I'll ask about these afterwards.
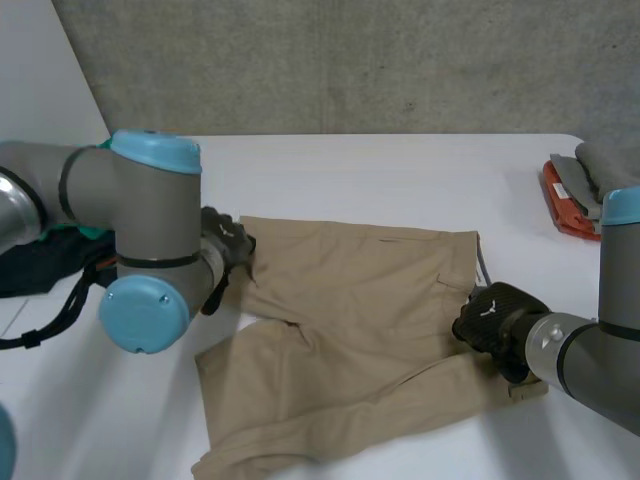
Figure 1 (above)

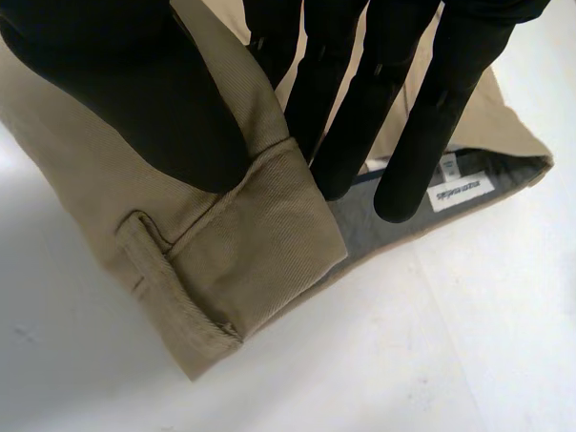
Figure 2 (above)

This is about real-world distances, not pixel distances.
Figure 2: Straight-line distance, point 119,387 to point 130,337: two centimetres.
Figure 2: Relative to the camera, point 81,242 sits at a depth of fifteen centimetres.
